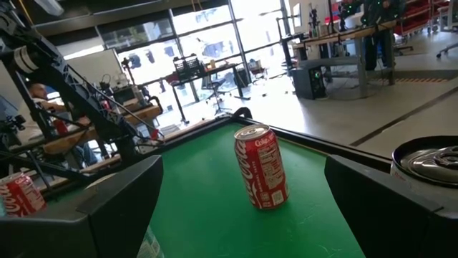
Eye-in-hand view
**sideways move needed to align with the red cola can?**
3.4 cm to the right

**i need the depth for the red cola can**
31.8 cm

